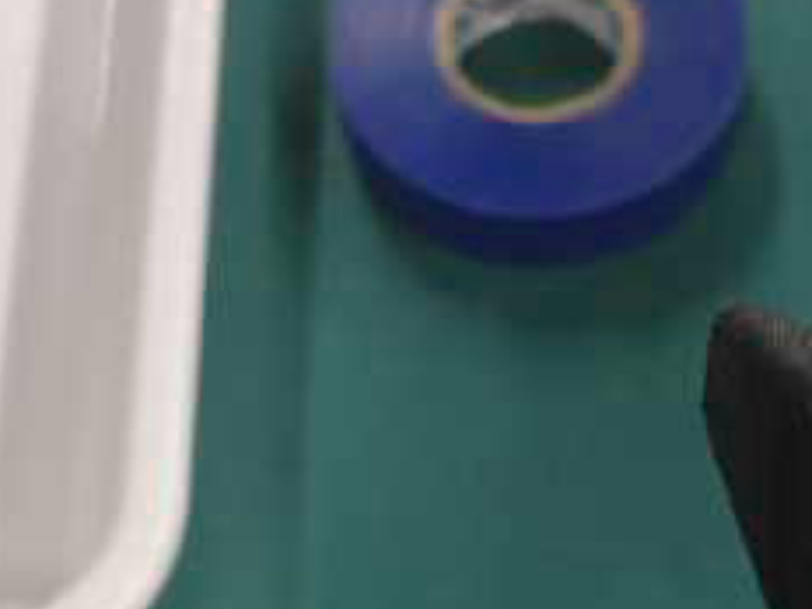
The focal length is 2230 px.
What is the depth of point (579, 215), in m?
0.38
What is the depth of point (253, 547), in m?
0.38
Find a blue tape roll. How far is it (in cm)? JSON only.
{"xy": [568, 183], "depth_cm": 38.3}
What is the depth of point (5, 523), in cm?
38.2
